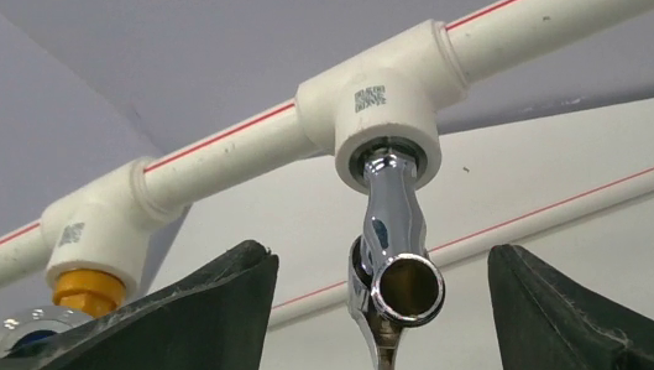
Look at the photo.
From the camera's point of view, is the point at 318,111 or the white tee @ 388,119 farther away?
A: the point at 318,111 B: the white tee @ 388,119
A: the point at 318,111
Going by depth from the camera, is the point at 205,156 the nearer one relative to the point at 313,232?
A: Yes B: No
A: Yes
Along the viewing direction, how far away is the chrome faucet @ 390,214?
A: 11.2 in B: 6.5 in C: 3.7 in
B: 6.5 in
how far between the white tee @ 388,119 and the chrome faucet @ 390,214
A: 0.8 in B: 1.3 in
B: 1.3 in
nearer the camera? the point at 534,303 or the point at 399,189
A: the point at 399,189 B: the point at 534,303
B: the point at 534,303
